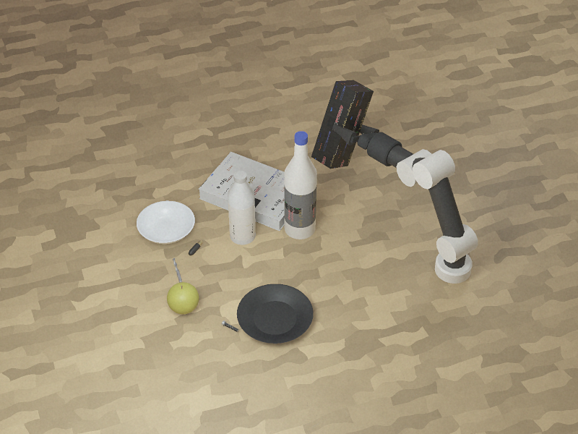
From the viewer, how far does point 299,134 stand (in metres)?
2.423

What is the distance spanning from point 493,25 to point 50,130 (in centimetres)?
134.1

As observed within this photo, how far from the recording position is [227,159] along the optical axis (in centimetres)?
275.8

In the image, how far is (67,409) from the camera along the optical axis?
226.7 centimetres

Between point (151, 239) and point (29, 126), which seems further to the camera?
point (29, 126)

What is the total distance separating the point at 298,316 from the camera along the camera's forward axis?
243.7cm

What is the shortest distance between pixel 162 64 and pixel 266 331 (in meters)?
1.022

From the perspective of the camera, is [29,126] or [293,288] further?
[29,126]

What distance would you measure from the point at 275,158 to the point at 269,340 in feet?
2.006

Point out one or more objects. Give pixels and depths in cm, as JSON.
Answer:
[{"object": "box", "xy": [344, 116], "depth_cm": 259.3}]

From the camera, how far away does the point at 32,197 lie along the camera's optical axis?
270.8 cm

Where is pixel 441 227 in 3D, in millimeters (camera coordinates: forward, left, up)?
(2450, -348, -24)

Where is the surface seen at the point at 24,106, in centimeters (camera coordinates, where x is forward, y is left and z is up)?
(295.6, 72.5, 30.3)

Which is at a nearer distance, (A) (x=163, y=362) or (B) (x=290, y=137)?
(A) (x=163, y=362)

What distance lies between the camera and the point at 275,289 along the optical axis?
247.8cm

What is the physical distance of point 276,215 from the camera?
2619 mm

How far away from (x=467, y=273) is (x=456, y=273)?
0.028 metres

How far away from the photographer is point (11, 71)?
3.065 metres
